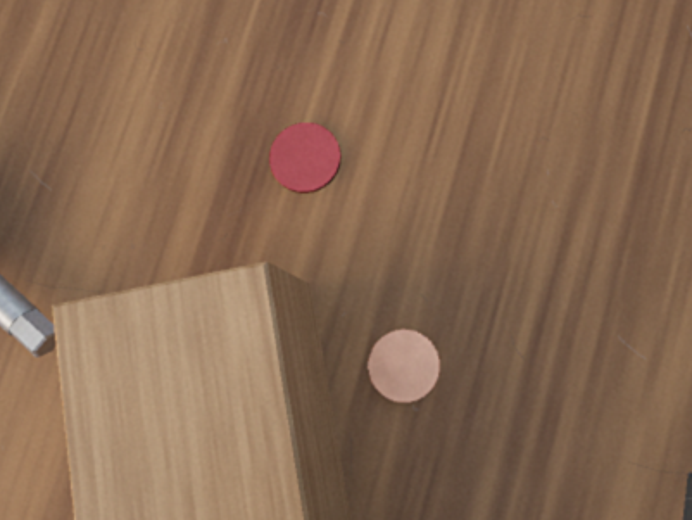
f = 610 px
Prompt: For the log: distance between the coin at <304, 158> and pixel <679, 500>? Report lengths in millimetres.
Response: approx 142 mm

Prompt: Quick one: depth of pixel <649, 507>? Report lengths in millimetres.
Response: Somewhere near 159 mm.

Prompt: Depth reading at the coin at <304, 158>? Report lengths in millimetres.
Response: Approximately 185 mm.

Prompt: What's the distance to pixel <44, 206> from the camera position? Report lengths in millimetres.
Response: Estimated at 198 mm.

